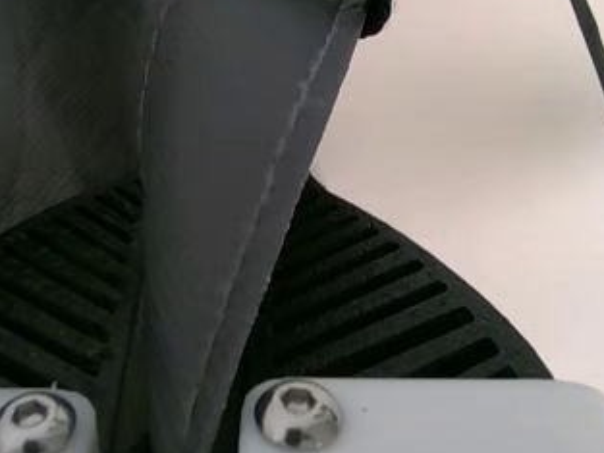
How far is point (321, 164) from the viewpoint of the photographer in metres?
0.395

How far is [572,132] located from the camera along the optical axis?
1.638 ft

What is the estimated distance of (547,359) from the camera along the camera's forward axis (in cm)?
45.1

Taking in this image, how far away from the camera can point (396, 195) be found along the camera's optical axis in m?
0.417

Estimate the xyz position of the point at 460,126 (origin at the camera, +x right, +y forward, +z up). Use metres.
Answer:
(0.094, 0.450, 0.060)

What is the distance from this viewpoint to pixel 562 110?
499 mm

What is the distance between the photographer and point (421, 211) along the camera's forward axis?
42.4 cm

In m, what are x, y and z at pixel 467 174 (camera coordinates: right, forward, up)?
(0.097, 0.446, 0.031)

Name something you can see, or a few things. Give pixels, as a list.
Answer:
- bag (234,99)

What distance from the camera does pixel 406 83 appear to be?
43.5cm

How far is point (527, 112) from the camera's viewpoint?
482mm
